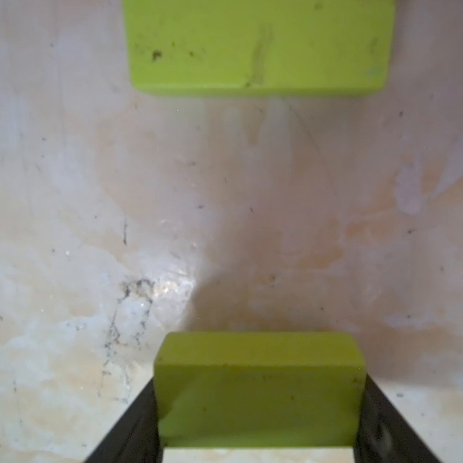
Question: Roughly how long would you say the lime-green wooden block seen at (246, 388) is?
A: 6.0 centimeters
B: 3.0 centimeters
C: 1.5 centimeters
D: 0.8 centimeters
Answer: A

